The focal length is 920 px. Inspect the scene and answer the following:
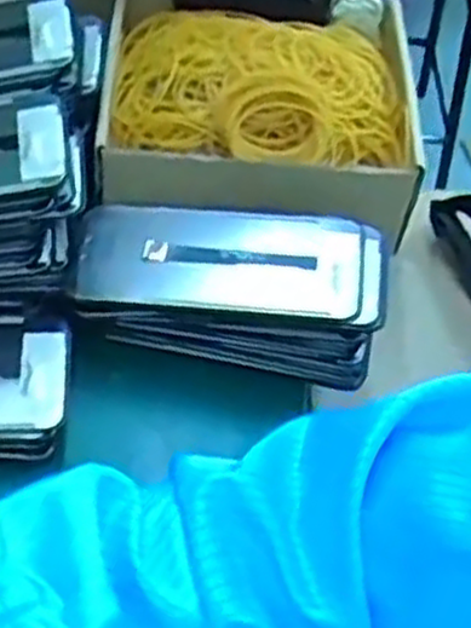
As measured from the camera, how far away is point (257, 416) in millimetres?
534

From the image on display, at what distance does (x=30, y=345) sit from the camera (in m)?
0.484

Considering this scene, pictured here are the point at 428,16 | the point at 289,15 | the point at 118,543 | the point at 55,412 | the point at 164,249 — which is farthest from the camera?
the point at 428,16

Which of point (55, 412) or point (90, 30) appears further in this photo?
point (90, 30)

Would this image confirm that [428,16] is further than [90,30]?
Yes

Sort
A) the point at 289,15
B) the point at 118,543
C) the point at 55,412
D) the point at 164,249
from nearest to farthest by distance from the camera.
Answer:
the point at 118,543 → the point at 55,412 → the point at 164,249 → the point at 289,15

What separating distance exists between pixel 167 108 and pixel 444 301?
0.249m

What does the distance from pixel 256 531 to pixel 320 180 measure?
271 mm

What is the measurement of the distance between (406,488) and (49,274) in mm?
265

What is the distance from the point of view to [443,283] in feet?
2.192

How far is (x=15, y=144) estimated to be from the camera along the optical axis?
470mm

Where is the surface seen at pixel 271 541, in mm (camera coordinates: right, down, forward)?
(13, 82, 325)

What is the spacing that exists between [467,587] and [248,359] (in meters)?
0.251

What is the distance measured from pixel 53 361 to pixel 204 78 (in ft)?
0.642

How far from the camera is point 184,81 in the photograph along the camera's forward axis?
0.555 metres

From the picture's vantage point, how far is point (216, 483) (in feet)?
1.085

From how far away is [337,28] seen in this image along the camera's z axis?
2.076 ft

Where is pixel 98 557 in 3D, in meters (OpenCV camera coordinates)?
(-0.042, 0.075, 0.277)

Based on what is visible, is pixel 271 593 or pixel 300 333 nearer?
pixel 271 593

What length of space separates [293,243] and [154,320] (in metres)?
0.088

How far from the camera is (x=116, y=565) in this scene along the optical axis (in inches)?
11.17

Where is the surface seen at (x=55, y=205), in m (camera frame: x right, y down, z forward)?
(-0.095, -0.057, 0.483)

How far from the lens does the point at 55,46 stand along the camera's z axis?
1.677 ft
